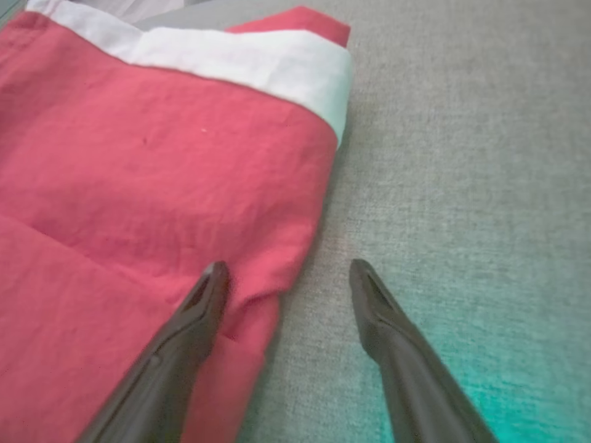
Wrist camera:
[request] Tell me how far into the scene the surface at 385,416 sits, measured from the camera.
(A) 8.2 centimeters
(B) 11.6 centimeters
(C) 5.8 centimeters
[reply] (A) 8.2 centimeters
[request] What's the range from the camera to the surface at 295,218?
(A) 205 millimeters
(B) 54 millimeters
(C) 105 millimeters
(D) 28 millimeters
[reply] (C) 105 millimeters
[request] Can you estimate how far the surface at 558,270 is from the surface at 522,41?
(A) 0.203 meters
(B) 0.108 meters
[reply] (B) 0.108 meters
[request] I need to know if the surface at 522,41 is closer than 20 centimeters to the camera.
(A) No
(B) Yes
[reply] (B) Yes
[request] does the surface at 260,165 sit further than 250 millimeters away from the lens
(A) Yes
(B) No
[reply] (B) No
